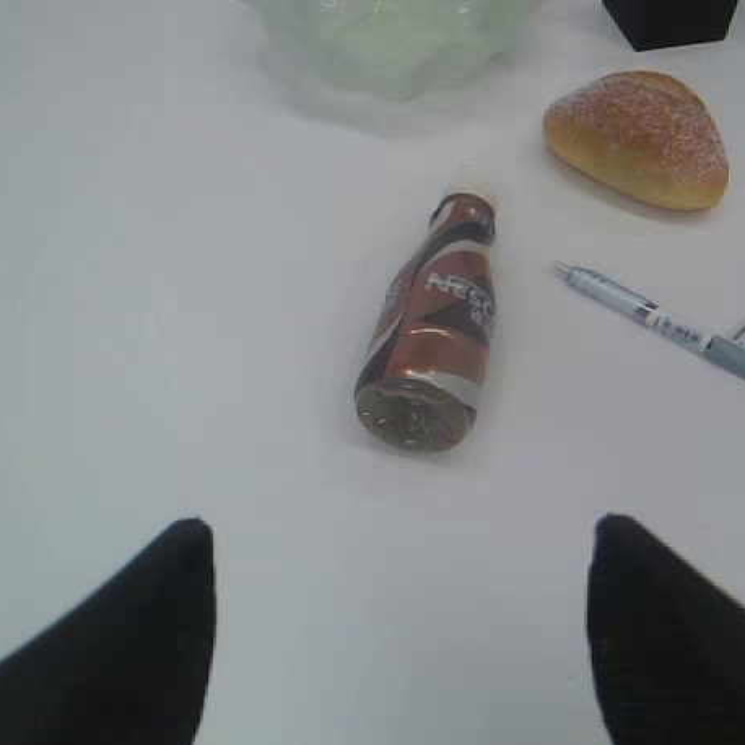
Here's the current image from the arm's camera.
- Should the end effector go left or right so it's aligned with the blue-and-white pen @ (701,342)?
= right
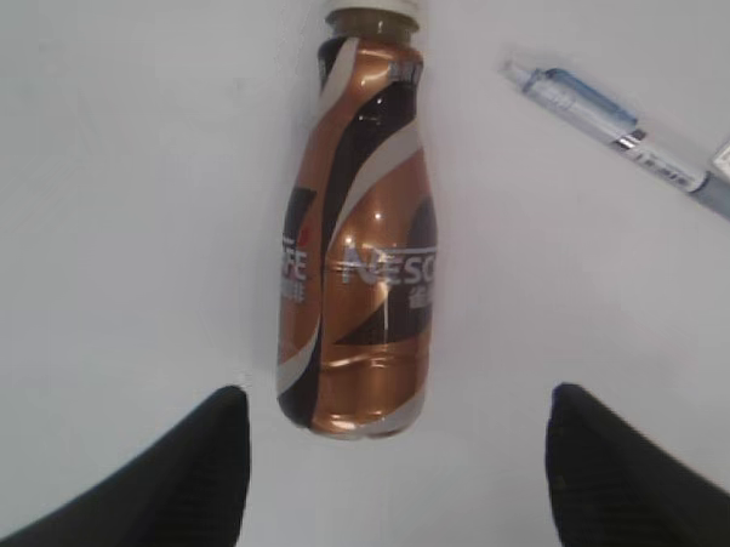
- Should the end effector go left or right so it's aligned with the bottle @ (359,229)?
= left
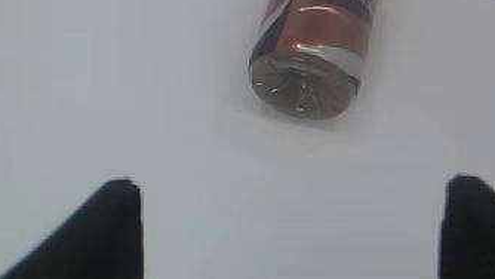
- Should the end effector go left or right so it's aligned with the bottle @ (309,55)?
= right
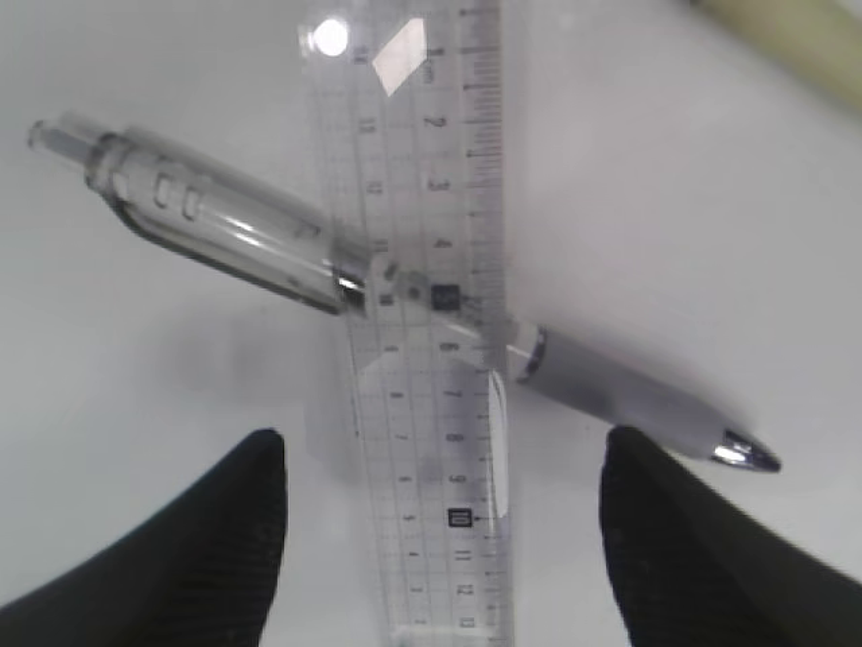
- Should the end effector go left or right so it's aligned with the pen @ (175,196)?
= left
